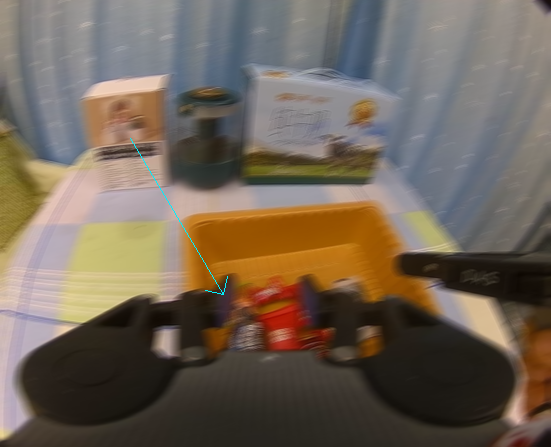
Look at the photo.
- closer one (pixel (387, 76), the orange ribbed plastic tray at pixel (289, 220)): the orange ribbed plastic tray at pixel (289, 220)
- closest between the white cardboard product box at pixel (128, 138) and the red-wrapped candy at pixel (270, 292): the red-wrapped candy
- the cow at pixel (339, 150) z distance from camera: 46 cm
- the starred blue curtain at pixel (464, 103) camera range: 53 cm
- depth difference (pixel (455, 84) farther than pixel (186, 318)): 42 cm
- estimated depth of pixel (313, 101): 39 cm
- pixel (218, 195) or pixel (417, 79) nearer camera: pixel (218, 195)
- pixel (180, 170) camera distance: 42 cm
